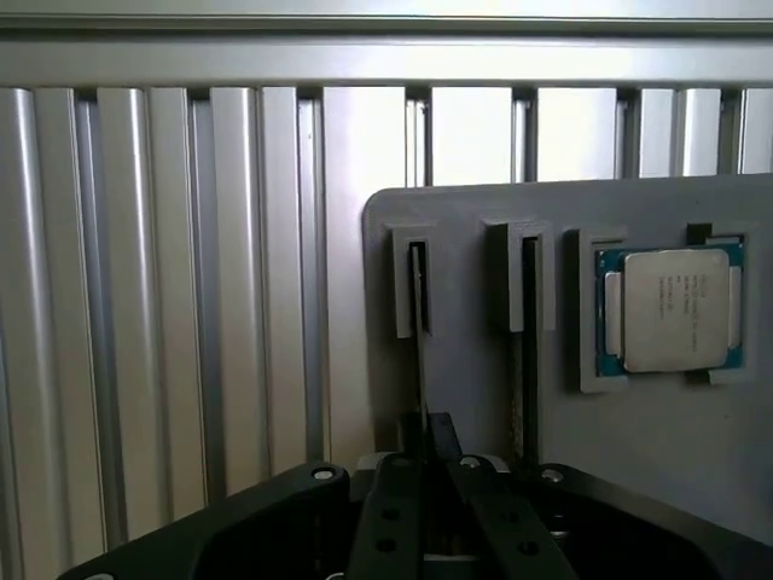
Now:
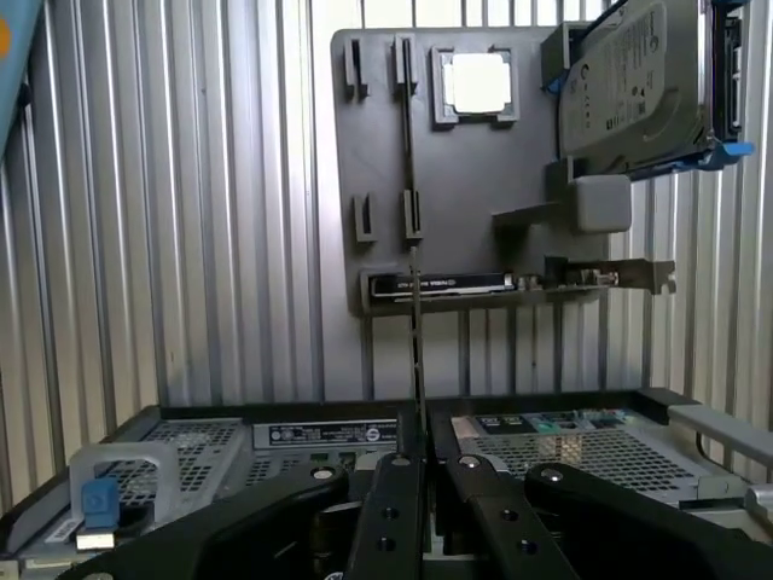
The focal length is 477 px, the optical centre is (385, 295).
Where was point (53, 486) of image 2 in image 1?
out of view
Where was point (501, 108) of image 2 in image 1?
[721, 359]
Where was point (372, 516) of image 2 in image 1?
on the gripper
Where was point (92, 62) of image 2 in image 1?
out of view
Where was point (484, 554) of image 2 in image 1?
on the gripper
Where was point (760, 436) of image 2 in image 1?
out of view
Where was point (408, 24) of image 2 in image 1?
[520, 172]
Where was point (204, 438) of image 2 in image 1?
out of view
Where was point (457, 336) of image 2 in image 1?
out of view
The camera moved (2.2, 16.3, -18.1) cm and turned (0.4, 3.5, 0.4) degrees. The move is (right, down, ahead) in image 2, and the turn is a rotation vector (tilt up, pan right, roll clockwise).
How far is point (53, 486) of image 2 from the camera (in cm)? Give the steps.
Same point in image 1: out of view, so can't triangulate
Depth by eye ≈ 23.1 cm
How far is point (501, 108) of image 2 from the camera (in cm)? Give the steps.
Same point in image 1: (721, 359)
Lens distortion: small
Without the rotation = (721, 359) rotated by (-0.4, -3.5, -0.4) degrees = (680, 358)
Shift in y = 358 − 108 = 250 px
Pixels from centre = 358 − 295 = 63 px
Depth = (focal length × move down − pixels from centre × move ahead) ÷ shift = (477 × 16.3 − 63 × (-18.1)) ÷ 250 = (7775.1 − (-1140.3)) ÷ 250 = 8915.4 ÷ 250 = 35.7 cm
